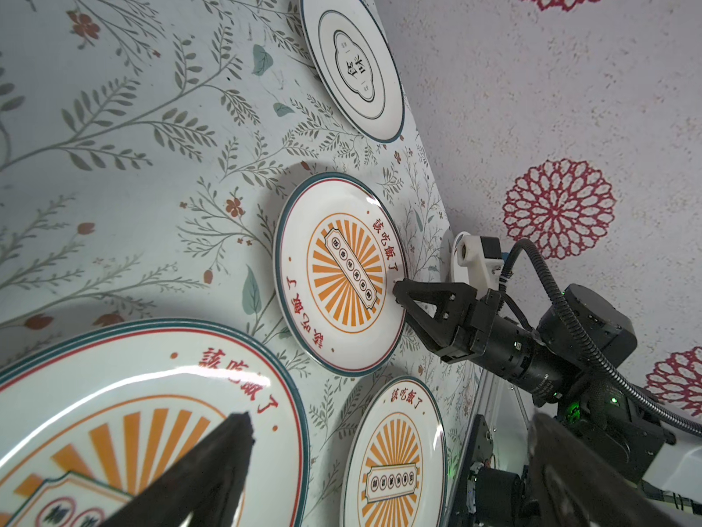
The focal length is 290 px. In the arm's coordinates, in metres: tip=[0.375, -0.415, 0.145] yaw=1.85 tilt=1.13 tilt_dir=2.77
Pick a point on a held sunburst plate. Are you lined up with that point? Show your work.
Held sunburst plate: at (344, 273)
Where the gripper would land if it went straight down: (199, 404)
Gap right in the picture ≈ 0.113 m
Gap up in the picture ≈ 0.103 m
Picture right, in the arm's axes = (cos(yaw), sin(yaw)) = (cos(1.85), sin(1.85)) = (-0.276, 0.961)
Picture up, in the arm's axes = (-sin(yaw), cos(yaw)) = (-0.961, -0.276)
Move = gap right × picture right + gap up × picture up = 0.113 × (-0.276, 0.961) + 0.103 × (-0.961, -0.276) = (-0.130, 0.080) m
Target = tip + move = (0.375, -0.415) + (-0.130, 0.080) = (0.245, -0.335) m
Length of the move = √((-0.130)² + 0.080²) = 0.153 m
Lined up (within 0.02 m)? 0.153 ≥ 0.02, so no
